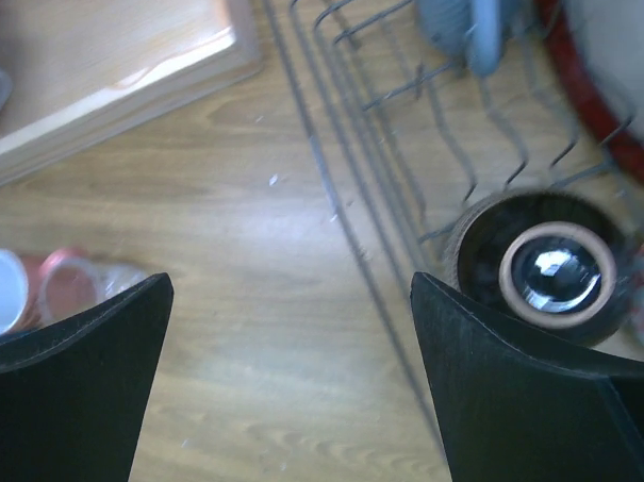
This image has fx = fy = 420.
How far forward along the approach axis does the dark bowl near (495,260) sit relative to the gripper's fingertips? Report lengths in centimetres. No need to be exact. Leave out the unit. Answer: 6
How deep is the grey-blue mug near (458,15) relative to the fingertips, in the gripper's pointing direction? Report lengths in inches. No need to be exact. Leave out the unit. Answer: 7
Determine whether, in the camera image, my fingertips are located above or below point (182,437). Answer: above
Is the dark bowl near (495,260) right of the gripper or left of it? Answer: right
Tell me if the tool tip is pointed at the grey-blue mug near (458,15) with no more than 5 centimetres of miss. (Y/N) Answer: N
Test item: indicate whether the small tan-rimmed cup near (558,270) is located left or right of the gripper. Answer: right
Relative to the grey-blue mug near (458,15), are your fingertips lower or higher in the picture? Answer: lower
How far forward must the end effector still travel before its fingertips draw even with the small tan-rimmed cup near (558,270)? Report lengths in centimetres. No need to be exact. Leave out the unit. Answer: 4
